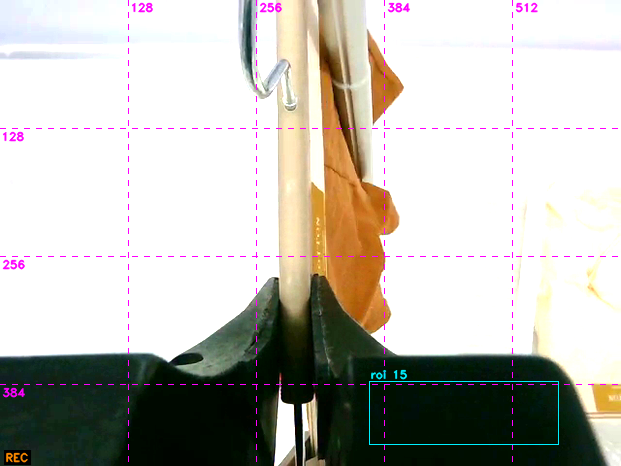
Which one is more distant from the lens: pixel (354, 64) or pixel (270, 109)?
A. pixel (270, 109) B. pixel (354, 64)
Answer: A.
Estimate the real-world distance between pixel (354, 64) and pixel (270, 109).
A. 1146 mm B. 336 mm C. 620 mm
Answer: B.
